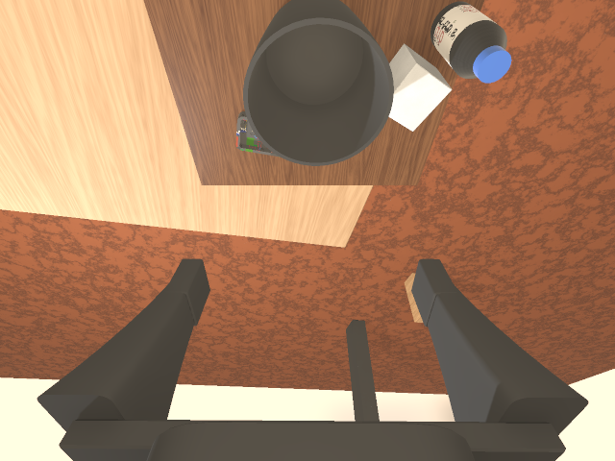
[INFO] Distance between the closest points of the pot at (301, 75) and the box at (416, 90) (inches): 0.8 in
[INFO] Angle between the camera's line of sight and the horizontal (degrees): 42°
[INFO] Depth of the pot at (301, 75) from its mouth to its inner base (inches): 5.0 in
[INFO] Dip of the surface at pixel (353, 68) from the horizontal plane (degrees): 1°
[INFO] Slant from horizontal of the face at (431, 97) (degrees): 0°
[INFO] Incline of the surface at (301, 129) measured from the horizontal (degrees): 86°
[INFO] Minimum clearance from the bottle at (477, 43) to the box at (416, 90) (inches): 0.7 in
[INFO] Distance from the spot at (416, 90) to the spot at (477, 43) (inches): 3.1 in
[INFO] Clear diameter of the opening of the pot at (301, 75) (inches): 5.6 in
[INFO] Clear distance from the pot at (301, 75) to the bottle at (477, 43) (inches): 2.9 in
